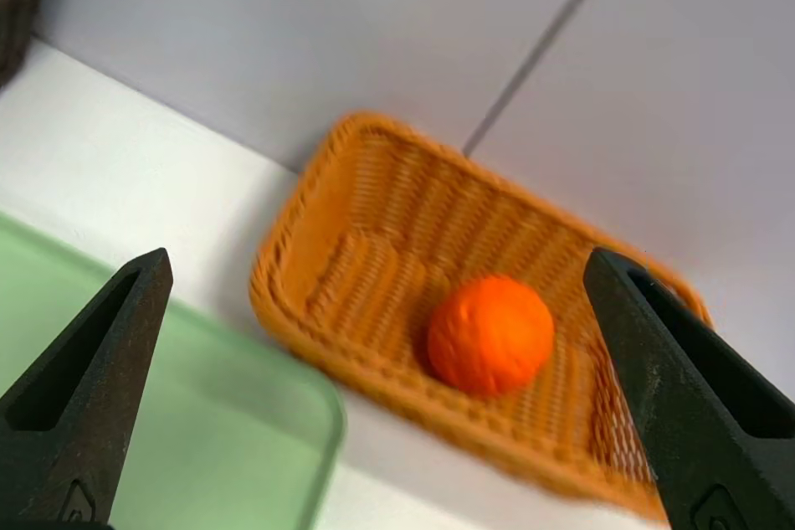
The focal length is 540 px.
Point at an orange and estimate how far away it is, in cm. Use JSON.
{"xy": [489, 335], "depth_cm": 31.4}
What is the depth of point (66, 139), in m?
0.39
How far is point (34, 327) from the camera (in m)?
0.30
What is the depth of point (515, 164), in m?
0.38
